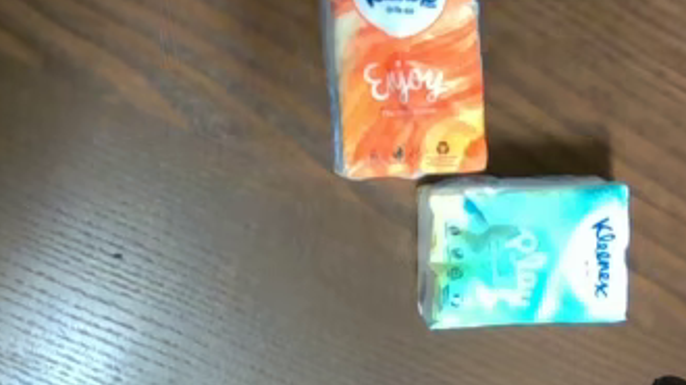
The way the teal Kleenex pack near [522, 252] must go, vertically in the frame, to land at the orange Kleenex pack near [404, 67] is up.
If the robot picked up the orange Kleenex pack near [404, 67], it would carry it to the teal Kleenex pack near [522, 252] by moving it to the right in the frame.
